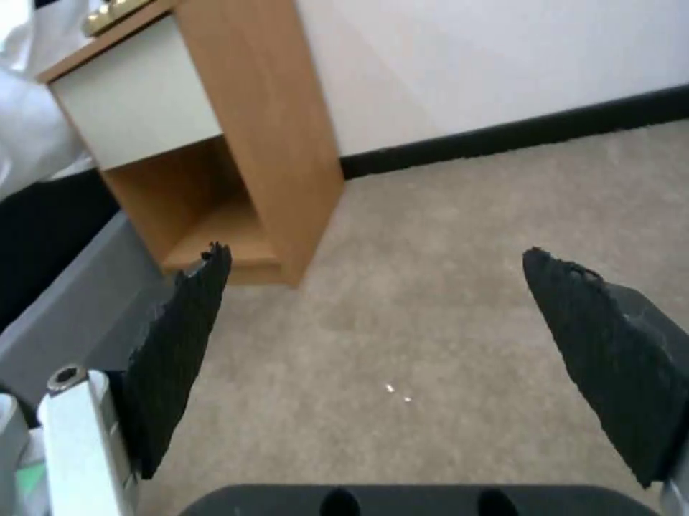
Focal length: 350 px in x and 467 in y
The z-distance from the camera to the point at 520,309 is 20.1 in.
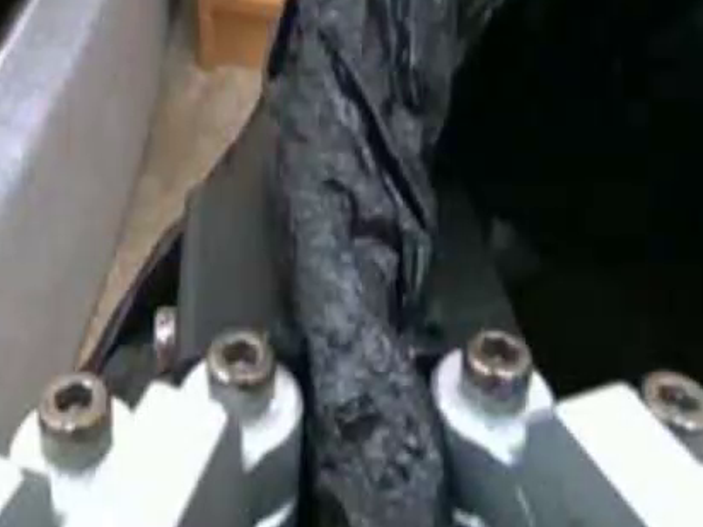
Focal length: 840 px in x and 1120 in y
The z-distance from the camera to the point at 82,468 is 3.4 in.
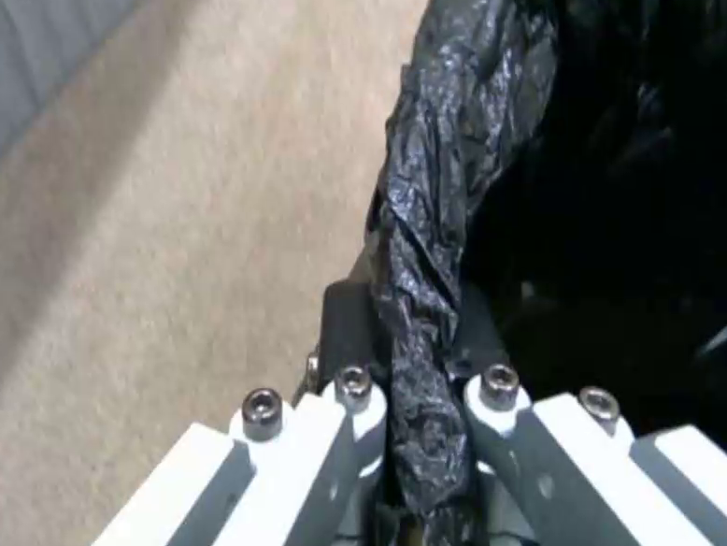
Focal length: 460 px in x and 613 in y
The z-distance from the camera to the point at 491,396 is 3.7 in.
